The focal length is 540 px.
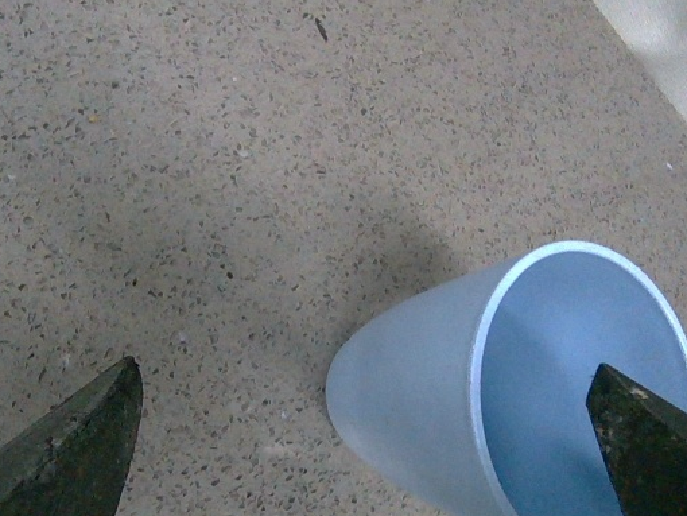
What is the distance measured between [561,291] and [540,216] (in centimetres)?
13.3

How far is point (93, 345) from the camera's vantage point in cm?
17.3

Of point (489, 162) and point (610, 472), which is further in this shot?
point (489, 162)

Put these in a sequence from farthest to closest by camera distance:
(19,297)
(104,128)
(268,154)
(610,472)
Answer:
1. (268,154)
2. (104,128)
3. (19,297)
4. (610,472)

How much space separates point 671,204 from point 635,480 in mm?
300

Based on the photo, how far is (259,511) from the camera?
185 millimetres

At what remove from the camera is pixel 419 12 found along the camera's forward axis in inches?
10.98

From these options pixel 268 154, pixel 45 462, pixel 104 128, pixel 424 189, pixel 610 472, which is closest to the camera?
pixel 45 462

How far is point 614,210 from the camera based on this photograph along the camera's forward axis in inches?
12.34

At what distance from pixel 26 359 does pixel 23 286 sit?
2.4cm

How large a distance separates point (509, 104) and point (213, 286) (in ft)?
0.624

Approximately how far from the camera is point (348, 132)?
0.241 meters

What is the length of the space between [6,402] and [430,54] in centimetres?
23.8

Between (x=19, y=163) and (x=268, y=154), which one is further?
(x=268, y=154)

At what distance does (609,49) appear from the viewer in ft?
1.138

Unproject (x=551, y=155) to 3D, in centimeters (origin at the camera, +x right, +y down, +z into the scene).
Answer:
(11.2, -5.5, 29.9)

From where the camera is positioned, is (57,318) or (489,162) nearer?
(57,318)

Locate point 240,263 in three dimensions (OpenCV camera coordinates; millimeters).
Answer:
(-39, 2, 203)

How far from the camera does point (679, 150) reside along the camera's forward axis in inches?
14.02

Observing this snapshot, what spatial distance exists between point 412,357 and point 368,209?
108 millimetres

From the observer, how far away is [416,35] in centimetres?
27.4

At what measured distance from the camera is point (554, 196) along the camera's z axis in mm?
292

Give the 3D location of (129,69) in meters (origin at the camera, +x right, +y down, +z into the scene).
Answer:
(-0.081, -0.071, 0.202)
